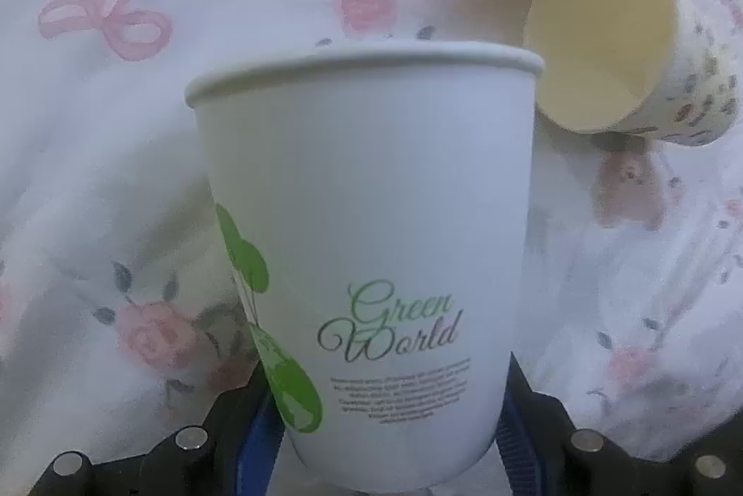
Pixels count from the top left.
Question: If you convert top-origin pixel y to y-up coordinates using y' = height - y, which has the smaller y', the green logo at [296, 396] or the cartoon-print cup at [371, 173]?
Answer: The green logo

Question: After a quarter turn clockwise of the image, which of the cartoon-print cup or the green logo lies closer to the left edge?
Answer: The green logo

